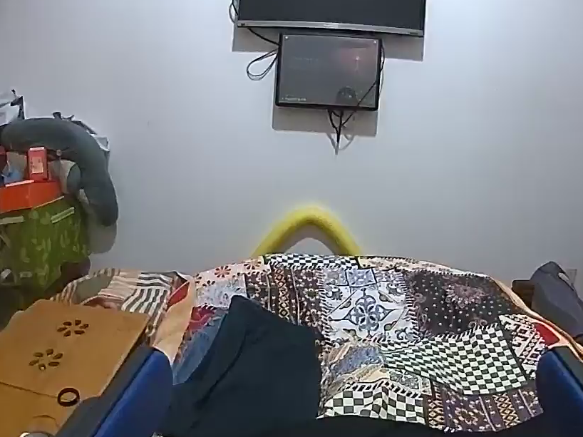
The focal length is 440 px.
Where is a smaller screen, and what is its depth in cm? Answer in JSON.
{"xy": [329, 70], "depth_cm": 157.7}
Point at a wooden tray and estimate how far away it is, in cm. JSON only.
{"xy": [45, 365], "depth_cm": 66.2}
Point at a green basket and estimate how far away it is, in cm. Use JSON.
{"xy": [18, 238], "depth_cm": 124.5}
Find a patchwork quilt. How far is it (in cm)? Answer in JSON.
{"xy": [423, 338], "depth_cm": 88.6}
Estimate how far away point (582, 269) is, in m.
2.006
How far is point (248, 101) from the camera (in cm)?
165.3
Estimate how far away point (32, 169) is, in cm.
129.2
